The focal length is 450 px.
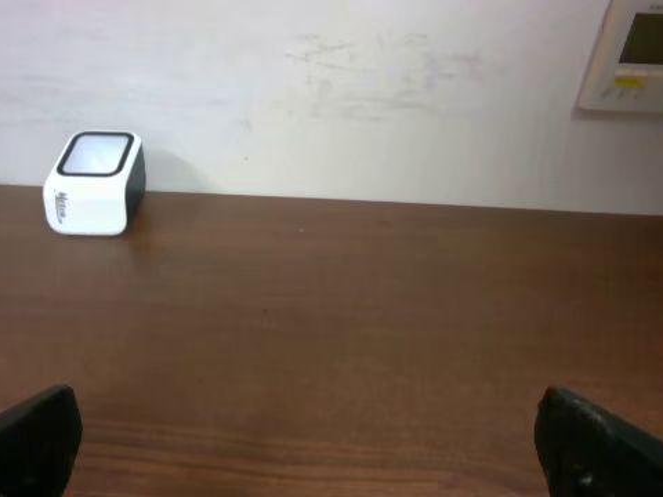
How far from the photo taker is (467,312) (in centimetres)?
42.5

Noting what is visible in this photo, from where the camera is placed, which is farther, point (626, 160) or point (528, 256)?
point (626, 160)

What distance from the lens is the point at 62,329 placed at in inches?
14.14

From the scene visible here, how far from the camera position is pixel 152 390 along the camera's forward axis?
313 millimetres

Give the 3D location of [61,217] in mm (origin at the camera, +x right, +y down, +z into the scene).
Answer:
(-304, -35, 482)

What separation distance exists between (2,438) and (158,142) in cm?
57.8

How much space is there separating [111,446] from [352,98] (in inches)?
18.32

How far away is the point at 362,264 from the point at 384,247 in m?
0.049

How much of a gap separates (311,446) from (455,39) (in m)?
0.482

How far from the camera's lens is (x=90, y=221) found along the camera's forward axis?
488 mm

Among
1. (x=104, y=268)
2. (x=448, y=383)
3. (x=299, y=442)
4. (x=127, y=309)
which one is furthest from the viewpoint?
(x=104, y=268)

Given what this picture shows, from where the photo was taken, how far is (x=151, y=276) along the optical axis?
1.433 ft

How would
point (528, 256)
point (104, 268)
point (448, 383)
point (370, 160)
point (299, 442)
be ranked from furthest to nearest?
point (370, 160) > point (528, 256) > point (104, 268) > point (448, 383) > point (299, 442)

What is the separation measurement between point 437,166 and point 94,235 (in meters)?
0.445

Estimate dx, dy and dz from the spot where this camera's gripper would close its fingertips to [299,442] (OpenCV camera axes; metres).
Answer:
(-0.014, 0.090, 0.192)

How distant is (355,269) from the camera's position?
47.7 cm

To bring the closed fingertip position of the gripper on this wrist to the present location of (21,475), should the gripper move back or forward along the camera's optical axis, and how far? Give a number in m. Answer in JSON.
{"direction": "back", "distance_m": 0.020}

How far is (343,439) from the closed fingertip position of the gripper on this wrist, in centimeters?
21.7

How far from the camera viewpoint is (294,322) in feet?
1.286

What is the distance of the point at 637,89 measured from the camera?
1.876 feet

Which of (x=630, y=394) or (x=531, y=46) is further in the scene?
(x=531, y=46)

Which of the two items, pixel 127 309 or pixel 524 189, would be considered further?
pixel 524 189

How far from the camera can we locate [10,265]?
434 mm

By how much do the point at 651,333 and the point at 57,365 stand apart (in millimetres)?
505

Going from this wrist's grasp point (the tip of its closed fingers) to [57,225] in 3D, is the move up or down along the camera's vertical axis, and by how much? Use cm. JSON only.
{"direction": "up", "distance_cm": 6.0}

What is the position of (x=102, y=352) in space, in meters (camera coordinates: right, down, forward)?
(-0.180, 0.082, 0.340)

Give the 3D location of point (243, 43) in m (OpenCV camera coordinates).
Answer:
(-0.106, -0.248, 0.533)
